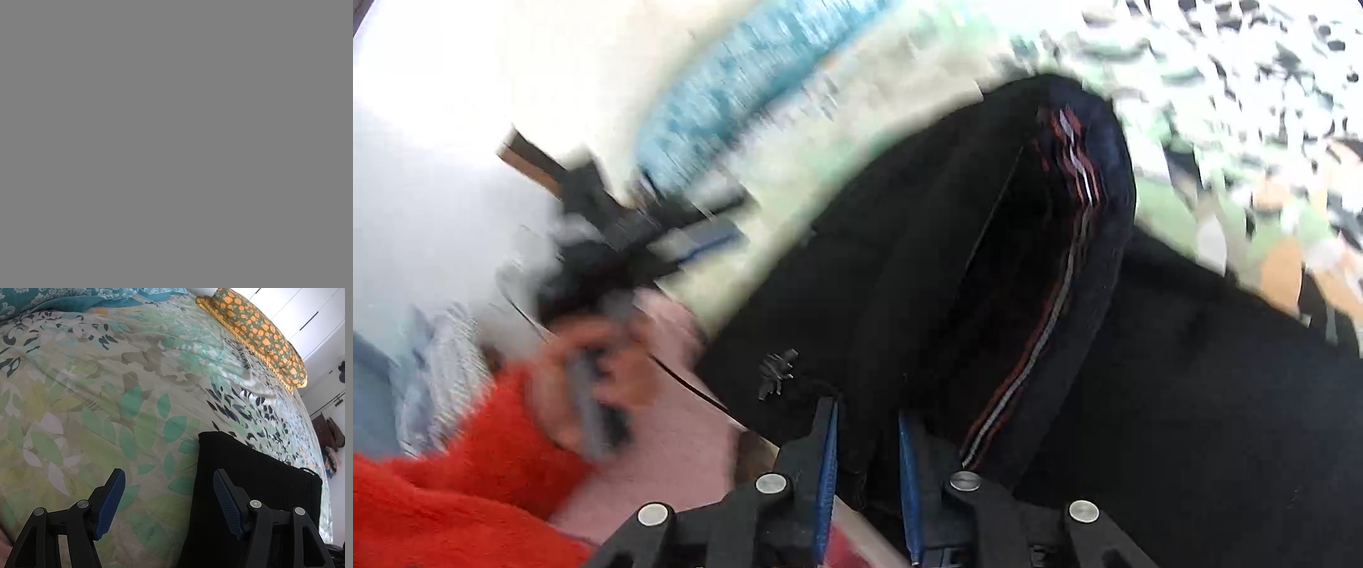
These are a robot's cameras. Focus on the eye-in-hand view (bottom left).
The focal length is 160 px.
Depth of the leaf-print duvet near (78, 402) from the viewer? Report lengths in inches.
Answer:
Looks like 7in.
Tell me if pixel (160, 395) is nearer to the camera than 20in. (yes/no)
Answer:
Yes
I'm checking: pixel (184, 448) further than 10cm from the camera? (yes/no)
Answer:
Yes
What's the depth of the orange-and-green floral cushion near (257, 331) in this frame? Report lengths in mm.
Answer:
789mm or so.
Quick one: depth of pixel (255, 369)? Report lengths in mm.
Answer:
Roughly 710mm.
